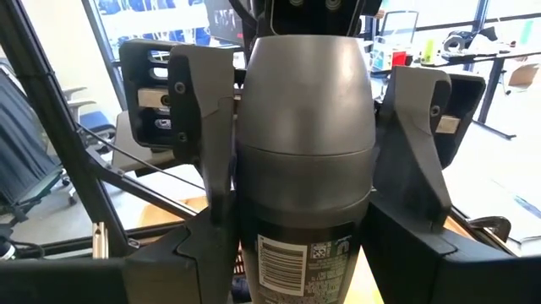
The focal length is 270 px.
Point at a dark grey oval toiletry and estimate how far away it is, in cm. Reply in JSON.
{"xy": [305, 127], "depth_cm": 7.0}
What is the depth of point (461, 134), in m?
0.15
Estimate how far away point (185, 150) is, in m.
0.14
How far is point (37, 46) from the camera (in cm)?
38.2
